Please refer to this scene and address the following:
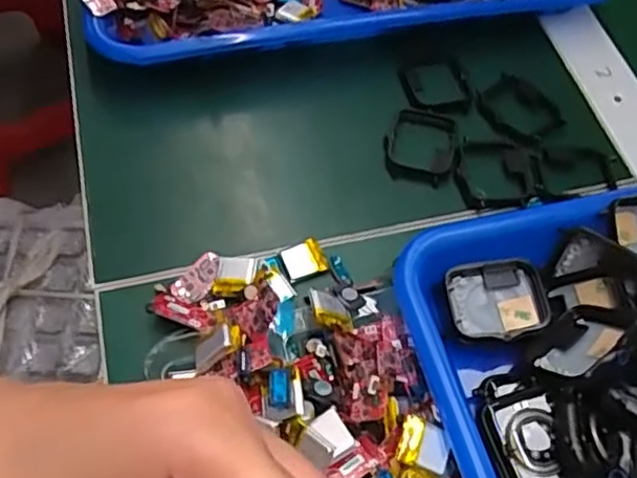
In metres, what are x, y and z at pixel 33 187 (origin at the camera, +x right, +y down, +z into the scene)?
(-0.577, -0.105, 1.352)

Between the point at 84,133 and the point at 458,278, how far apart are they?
0.808 feet

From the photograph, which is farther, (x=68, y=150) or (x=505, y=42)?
(x=68, y=150)

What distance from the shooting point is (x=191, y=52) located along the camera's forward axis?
0.369m

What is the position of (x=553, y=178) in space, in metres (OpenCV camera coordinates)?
(0.127, -0.033, 0.358)

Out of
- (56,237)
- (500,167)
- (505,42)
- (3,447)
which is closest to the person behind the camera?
(3,447)

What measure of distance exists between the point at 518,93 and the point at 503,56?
29 mm

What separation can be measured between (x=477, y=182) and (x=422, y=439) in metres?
0.154

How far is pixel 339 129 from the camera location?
0.367m

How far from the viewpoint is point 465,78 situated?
0.393 metres

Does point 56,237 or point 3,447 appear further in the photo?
point 56,237

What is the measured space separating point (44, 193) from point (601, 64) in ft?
3.919

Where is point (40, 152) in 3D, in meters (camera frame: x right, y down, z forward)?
(-0.547, -0.170, 1.318)

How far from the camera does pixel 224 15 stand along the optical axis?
1.278 ft

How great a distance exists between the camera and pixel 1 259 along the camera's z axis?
36.38 inches

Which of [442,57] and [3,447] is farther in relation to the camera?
[442,57]

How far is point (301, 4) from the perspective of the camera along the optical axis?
1.311 ft

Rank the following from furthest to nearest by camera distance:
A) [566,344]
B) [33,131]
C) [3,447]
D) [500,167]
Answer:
[33,131]
[500,167]
[566,344]
[3,447]

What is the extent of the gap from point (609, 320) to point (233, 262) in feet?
0.558

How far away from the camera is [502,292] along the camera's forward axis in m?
0.296

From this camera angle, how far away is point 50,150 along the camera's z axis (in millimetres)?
1310

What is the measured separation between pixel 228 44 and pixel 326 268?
0.142 m

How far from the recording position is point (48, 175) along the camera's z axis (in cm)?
134.1
